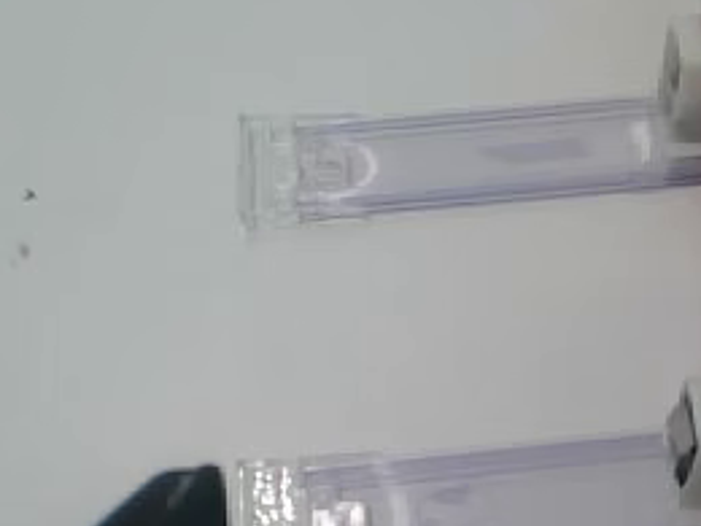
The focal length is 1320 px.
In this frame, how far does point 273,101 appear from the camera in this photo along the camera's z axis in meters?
0.414

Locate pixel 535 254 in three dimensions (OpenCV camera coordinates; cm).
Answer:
(5.2, -0.2, 37.3)

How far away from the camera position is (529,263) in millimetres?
371

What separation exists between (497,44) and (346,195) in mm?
75

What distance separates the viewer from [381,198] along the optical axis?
38.9cm

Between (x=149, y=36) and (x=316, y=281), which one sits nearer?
(x=316, y=281)

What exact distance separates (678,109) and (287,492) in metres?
0.152

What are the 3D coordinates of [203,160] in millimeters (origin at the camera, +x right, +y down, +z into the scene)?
(-44, -31, 403)

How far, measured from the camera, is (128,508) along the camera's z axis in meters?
0.110

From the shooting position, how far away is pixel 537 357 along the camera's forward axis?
354 mm

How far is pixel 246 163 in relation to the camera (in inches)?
15.80

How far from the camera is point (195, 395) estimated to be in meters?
0.359

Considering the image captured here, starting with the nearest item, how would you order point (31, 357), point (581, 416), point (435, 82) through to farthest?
point (581, 416) < point (31, 357) < point (435, 82)

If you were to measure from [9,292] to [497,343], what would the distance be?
13.7 centimetres

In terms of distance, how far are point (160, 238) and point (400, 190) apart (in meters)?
0.070

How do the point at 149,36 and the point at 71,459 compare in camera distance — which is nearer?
the point at 71,459

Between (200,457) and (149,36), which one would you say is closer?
(200,457)

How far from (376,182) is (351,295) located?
0.130 ft

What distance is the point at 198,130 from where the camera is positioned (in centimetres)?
41.0

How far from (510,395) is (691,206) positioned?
82 millimetres

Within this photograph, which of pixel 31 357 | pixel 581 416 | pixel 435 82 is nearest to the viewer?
pixel 581 416

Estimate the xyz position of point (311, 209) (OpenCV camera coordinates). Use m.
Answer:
(-0.011, -0.016, 0.390)

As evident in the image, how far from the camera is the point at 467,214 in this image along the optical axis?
383mm
